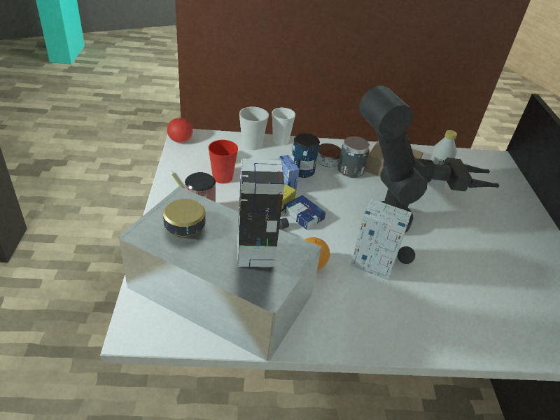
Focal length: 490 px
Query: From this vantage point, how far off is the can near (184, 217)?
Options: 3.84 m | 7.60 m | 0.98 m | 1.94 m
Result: 0.98 m
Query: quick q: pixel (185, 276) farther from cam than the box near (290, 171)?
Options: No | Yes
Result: No
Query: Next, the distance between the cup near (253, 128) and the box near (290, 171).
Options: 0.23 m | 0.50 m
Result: 0.23 m
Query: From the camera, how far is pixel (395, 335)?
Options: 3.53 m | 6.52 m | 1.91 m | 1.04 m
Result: 1.04 m
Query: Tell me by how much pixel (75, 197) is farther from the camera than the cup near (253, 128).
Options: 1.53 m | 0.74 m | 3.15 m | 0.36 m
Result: 0.74 m
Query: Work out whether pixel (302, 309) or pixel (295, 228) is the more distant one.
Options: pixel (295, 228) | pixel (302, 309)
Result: pixel (295, 228)
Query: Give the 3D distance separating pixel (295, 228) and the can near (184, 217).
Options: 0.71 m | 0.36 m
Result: 0.36 m
